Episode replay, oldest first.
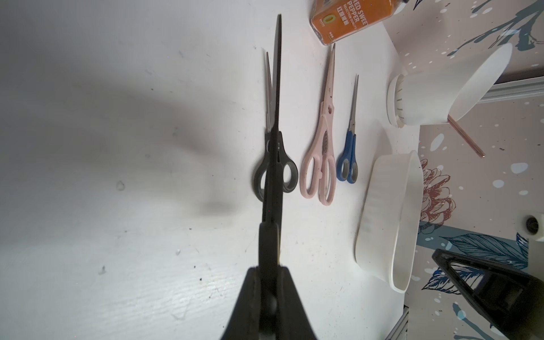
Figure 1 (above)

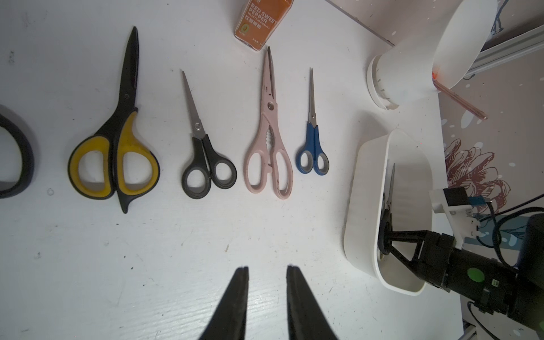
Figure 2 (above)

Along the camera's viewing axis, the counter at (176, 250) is 20.3 cm out.
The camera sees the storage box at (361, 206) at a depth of 31.2 cm.
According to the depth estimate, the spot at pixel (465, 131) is 60.2 cm from the camera.
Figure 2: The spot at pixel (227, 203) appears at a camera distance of 23.6 cm.
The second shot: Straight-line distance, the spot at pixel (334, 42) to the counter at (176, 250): 42.2 cm.
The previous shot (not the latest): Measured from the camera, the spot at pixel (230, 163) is 17.0 cm away.
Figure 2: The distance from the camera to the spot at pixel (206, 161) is 22.5 cm.
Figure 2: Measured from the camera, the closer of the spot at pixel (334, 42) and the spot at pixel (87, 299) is the spot at pixel (87, 299).
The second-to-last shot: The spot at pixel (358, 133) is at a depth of 34.6 cm.
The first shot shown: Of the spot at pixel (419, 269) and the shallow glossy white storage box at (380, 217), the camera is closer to the shallow glossy white storage box at (380, 217).
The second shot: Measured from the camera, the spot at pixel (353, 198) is 33.6 cm away.
